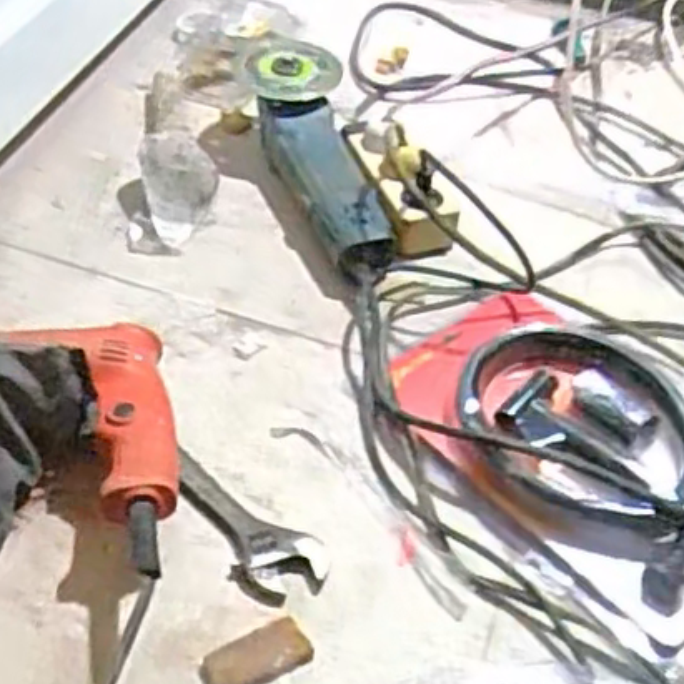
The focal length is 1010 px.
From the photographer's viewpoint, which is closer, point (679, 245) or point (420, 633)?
point (420, 633)

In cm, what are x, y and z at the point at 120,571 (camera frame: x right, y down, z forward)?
(-13.9, 14.4, 63.5)

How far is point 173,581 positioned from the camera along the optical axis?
0.633 meters

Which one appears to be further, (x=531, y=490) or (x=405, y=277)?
(x=405, y=277)

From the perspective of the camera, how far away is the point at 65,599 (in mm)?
628

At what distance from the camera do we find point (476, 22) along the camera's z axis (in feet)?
4.043

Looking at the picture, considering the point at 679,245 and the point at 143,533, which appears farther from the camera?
the point at 679,245

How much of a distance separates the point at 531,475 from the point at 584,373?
97 mm

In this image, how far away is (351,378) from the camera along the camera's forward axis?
30.19 inches

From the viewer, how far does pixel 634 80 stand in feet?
3.658

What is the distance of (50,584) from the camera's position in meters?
0.635

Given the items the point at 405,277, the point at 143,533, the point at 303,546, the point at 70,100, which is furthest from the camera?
the point at 70,100

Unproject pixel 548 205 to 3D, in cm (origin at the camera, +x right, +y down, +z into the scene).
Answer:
(18.7, -12.4, 93.1)

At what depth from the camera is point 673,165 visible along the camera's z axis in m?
1.013

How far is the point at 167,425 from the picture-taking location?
655mm

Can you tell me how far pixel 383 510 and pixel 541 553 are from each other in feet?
0.345

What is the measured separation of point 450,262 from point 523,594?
30.1 cm

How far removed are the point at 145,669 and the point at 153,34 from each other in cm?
75.2

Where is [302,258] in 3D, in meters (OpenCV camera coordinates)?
(-0.035, -0.072, 0.877)

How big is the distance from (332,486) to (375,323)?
15.3 cm

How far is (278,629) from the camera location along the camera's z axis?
621 mm

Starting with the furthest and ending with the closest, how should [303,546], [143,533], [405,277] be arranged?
[405,277] → [303,546] → [143,533]

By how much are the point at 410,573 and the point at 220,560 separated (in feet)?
0.400
